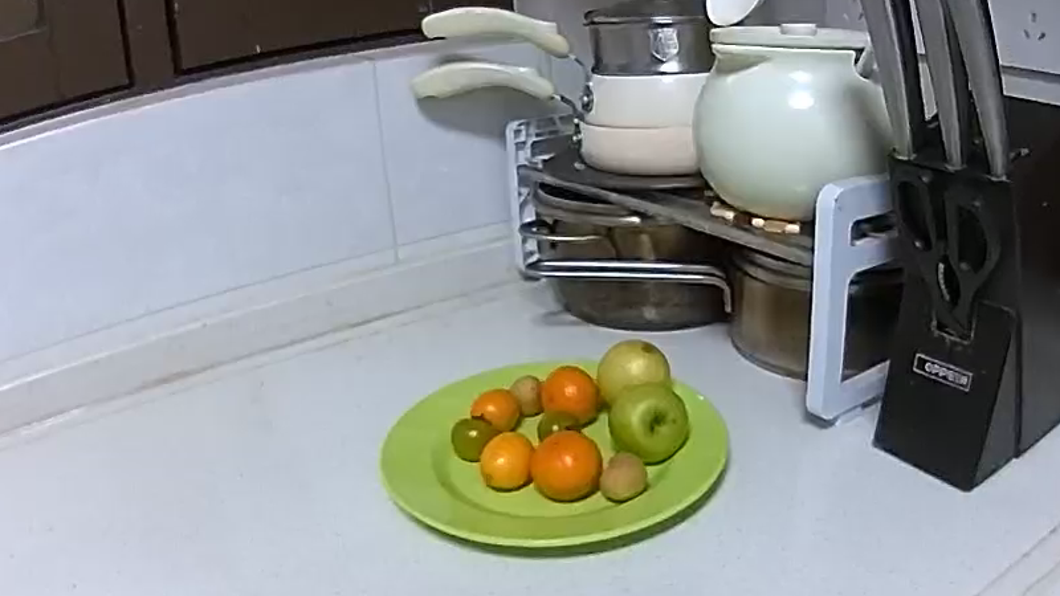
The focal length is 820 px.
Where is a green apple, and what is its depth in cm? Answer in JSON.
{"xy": [651, 419], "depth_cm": 49.5}
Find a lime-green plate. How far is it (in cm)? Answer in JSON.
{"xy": [429, 485], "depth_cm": 49.4}
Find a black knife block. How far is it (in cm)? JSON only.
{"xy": [967, 407], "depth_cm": 45.0}
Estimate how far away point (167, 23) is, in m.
0.637
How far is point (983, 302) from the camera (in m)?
0.428
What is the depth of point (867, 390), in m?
0.550
